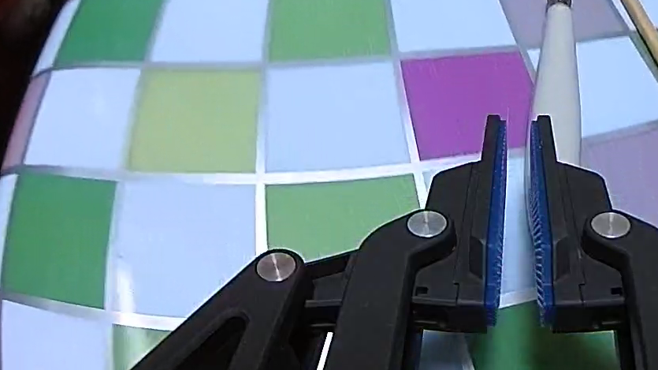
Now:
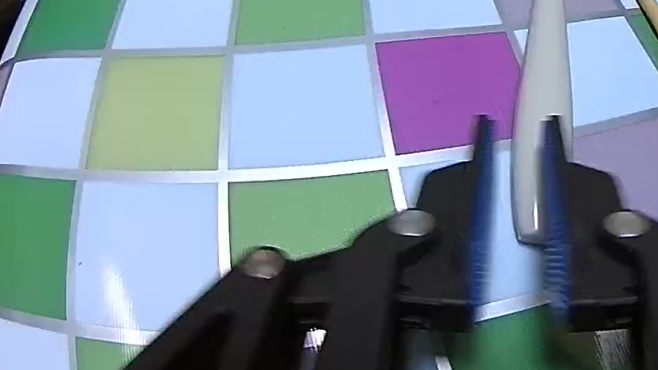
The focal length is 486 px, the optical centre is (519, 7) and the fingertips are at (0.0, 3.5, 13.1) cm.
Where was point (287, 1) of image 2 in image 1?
[317, 21]
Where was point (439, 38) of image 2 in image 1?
[459, 57]
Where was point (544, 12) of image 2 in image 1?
[555, 33]
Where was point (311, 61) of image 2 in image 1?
[341, 76]
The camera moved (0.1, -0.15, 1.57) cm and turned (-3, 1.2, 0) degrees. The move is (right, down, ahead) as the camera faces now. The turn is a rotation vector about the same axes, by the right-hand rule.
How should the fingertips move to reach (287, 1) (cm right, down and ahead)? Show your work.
In image 1: (317, 21)
Lens distortion: too large to triangulate
Depth ≈ 16.4 cm
Right of the camera ≈ -8.6 cm
Down from the camera ≈ -0.2 cm
From the fingertips = (right, down, depth) − fingertips = (-8.6, -0.2, 16.4) − (0.0, 3.5, 13.1) = (-8.6, -3.7, 3.3) cm
Is that point where the fingertips would close? no
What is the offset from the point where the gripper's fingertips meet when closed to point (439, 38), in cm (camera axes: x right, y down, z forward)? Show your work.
In image 1: (459, 57)
Lens distortion: small
Without the rotation = (459, 57) rotated by (3, -1.2, 0) degrees = (449, 32)
Disparity in x = 449 − 439 = 10 px
Pixels from centre = 449 − 519 = -70 px
Depth = (focal length × move right − pixels from centre × move ahead) ÷ disparity = (486 × 0.1 − (-70) × 1.57) ÷ 10 = (48.6 − (-109.9)) ÷ 10 = 158.5 ÷ 10 = 15.8 cm
Right of the camera = (x − centre x) × depth ÷ focal length = (439 − 519) × 15.8 ÷ 486 = -2.6 cm
Down from the camera = (y − centre y) × depth ÷ focal length = (38 − 7) × 15.8 ÷ 486 = 1.0 cm
From the fingertips = (right, down, depth) − fingertips = (-2.6, 1.0, 15.8) − (0.0, 3.5, 13.1) = (-2.6, -2.5, 2.7) cm
Is that point where the fingertips would close? no
